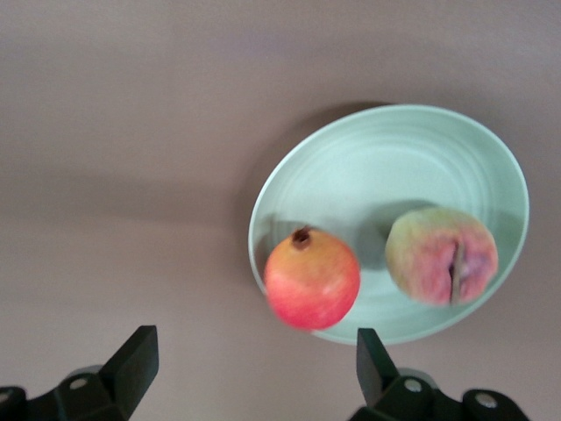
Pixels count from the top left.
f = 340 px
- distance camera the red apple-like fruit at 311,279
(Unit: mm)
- 233 mm.
